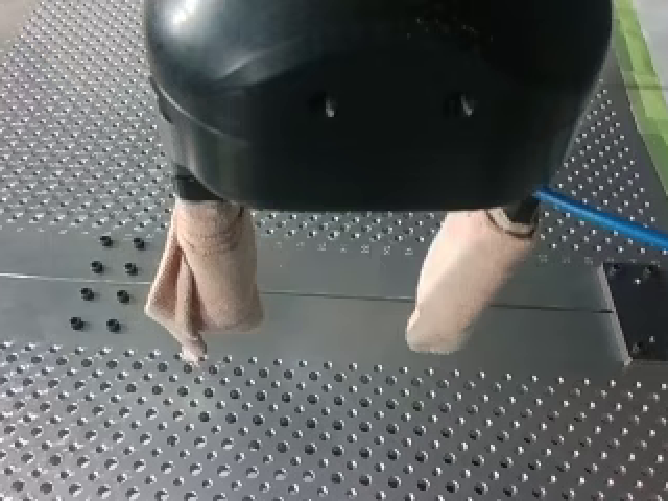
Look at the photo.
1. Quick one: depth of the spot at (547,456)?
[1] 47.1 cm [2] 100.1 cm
1
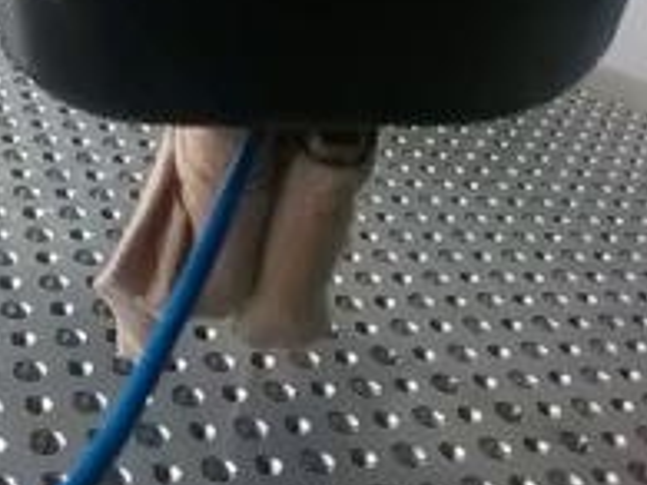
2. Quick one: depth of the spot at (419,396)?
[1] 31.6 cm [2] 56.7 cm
1
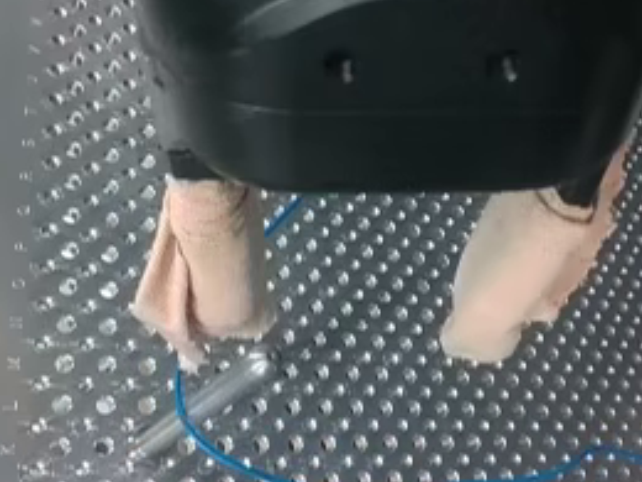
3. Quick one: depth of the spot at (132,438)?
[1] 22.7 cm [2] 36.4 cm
2
